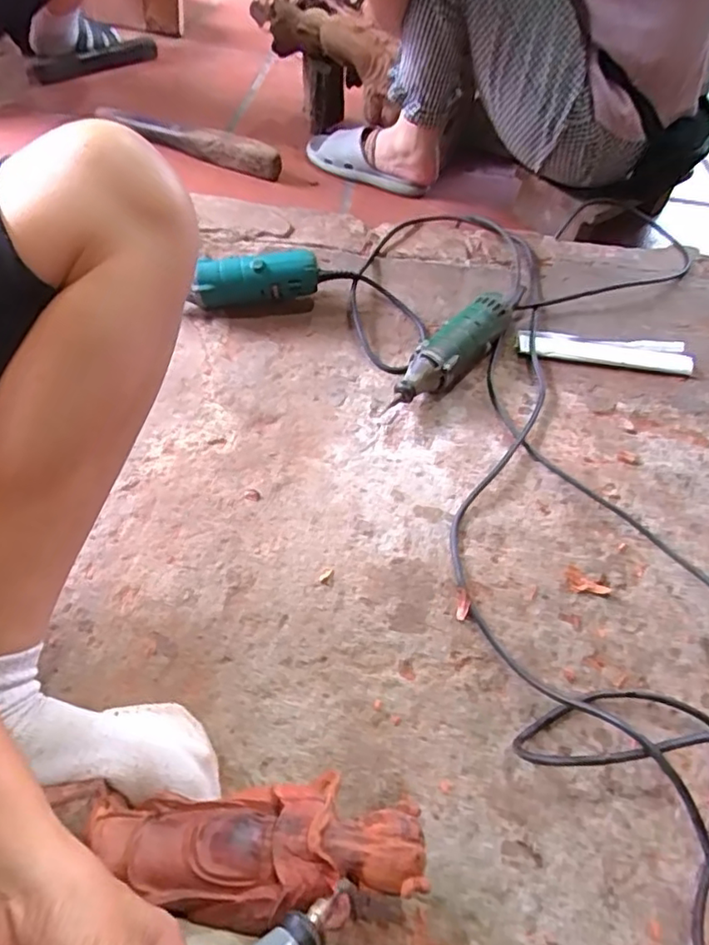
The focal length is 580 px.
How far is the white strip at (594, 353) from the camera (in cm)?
71.2
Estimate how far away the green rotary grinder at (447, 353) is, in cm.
66.8
